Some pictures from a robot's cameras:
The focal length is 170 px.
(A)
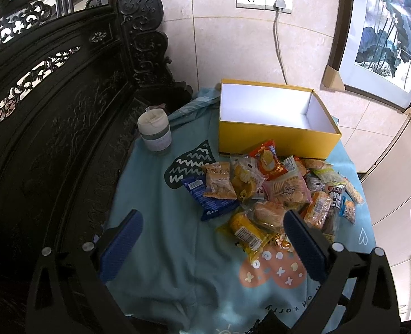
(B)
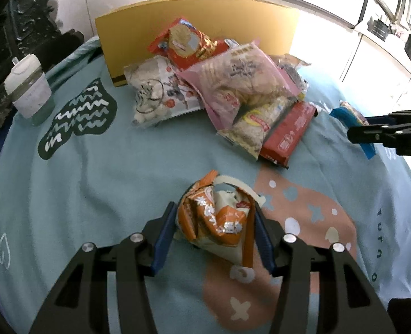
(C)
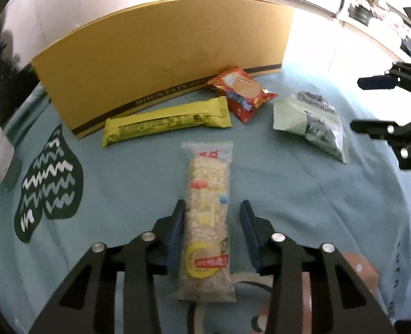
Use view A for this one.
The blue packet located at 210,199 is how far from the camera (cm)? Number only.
34.2
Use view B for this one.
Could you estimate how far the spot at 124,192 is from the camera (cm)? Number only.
13.7
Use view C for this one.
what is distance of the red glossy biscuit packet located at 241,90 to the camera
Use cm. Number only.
16.8
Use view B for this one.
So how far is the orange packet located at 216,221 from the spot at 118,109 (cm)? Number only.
18.7
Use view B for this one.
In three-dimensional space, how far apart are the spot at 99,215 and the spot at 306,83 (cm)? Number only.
27.9
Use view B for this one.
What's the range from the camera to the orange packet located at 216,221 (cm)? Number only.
9.2
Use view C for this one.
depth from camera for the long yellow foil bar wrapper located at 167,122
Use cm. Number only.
15.6
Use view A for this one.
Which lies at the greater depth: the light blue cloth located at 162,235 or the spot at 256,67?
spot at 256,67
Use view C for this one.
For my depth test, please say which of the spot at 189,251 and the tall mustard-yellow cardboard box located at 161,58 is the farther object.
tall mustard-yellow cardboard box located at 161,58
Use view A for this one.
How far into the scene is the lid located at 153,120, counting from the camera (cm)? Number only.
38.3
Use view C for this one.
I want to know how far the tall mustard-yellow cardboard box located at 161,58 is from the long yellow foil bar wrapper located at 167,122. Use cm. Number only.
7.0
